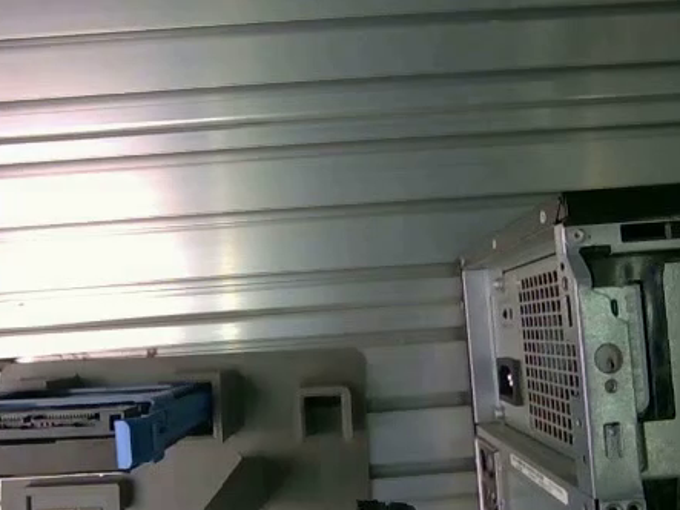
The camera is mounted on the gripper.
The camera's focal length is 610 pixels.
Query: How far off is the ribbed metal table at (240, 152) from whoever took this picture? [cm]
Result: 38.0 cm
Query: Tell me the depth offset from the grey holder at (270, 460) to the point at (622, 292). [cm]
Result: -15.2 cm
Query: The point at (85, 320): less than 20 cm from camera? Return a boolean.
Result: false
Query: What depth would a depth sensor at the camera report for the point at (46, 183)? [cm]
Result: 37.7 cm
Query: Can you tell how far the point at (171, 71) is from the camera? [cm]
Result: 38.6 cm
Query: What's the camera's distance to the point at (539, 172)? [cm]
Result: 38.0 cm
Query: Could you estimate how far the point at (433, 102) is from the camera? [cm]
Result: 38.5 cm
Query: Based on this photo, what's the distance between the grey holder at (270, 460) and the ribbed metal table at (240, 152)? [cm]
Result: 18.7 cm
